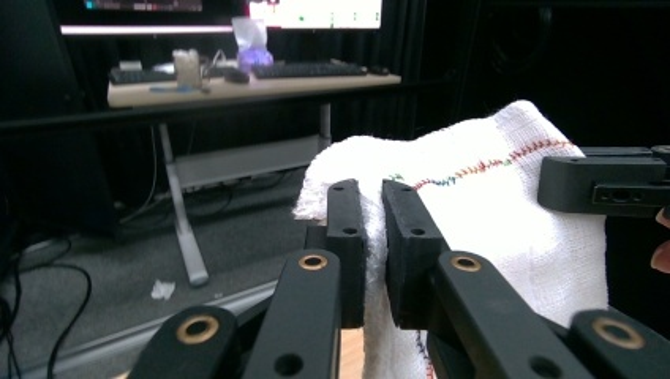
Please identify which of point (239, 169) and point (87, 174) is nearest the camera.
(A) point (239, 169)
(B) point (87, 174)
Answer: (B)
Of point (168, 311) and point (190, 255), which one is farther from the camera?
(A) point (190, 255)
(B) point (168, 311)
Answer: (A)
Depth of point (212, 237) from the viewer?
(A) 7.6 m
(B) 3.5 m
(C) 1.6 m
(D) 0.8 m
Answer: (C)
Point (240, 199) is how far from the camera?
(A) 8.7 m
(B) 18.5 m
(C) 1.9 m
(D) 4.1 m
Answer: (C)
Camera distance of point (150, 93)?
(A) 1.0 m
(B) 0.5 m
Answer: (A)
